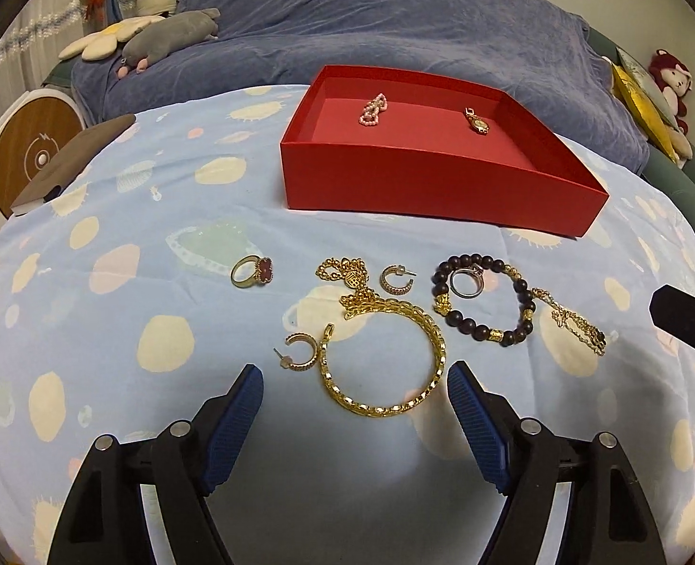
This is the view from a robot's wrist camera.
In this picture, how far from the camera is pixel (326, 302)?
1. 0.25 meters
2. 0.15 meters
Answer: 2
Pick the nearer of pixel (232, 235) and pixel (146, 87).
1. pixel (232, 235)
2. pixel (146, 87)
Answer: 1
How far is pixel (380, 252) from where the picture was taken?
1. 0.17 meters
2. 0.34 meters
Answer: 1
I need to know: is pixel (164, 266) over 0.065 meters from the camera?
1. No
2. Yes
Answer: 2
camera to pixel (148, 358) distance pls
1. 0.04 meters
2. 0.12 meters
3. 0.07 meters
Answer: 2
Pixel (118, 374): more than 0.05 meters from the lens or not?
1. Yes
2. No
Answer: 1
